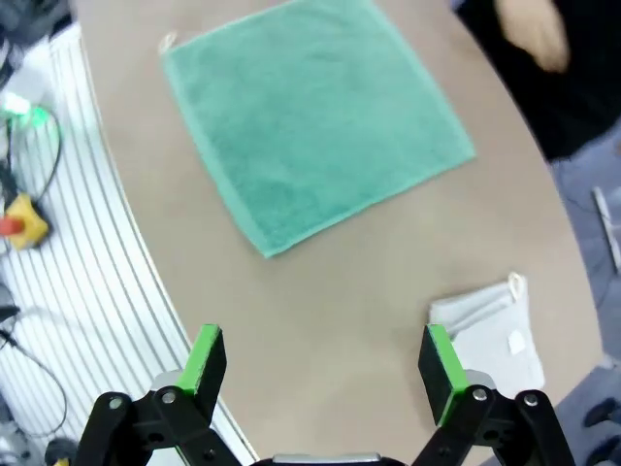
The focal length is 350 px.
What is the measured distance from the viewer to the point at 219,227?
0.423 meters

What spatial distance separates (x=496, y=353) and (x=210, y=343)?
17.49 inches

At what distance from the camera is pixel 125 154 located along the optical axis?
41.9cm

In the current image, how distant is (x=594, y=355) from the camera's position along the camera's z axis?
46.5 centimetres

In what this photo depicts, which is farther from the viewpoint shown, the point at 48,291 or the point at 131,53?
the point at 48,291

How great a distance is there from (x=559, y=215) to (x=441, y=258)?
0.779 feet

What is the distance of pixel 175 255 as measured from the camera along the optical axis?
0.415 metres

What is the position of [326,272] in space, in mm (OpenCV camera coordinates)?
(18, 43, 429)

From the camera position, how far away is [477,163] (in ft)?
1.510

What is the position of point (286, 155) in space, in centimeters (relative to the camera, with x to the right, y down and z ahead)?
(-3.2, -10.3, 43.7)

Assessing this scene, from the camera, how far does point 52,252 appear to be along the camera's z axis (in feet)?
1.724

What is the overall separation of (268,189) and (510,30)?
1.457 ft

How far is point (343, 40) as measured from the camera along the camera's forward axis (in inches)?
18.06

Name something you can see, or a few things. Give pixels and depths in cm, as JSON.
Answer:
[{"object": "folded cream towel", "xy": [490, 331], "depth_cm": 43.4}]

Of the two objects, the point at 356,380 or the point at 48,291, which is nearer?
the point at 356,380

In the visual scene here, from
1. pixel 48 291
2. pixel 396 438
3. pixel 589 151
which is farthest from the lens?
pixel 589 151

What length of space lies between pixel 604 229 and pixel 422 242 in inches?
68.26

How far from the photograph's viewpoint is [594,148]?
1.459 meters
